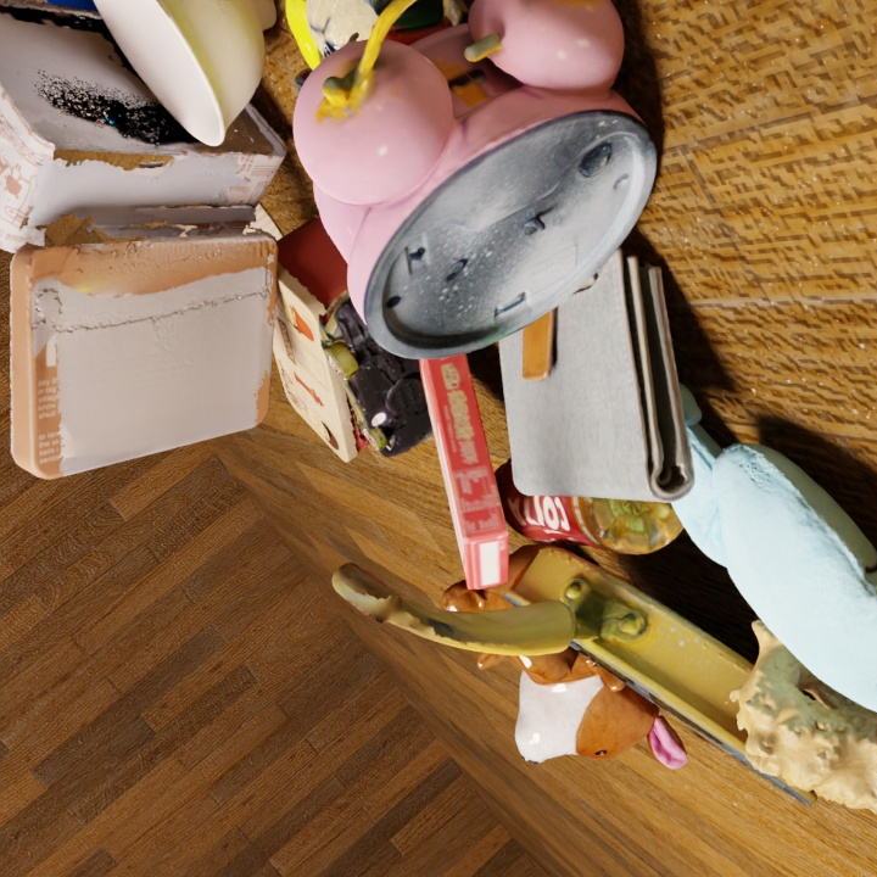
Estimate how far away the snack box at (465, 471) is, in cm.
65.0
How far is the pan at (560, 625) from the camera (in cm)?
55.7
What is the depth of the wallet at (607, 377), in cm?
49.1
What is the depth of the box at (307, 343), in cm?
79.1
